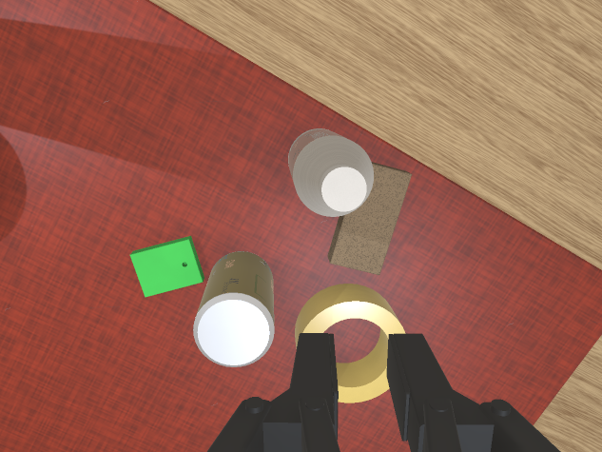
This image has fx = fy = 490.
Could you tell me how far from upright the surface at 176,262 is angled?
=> 90°.
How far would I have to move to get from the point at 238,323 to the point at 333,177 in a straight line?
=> 6 inches.
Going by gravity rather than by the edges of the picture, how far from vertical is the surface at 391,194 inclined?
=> 90°.
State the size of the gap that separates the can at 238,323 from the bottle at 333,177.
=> 3 inches.
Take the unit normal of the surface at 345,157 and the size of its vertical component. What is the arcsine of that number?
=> 27°.
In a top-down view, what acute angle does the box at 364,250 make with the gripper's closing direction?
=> 74°.
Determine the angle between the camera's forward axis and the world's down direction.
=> 15°.
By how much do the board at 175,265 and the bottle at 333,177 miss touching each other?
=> 5 inches.
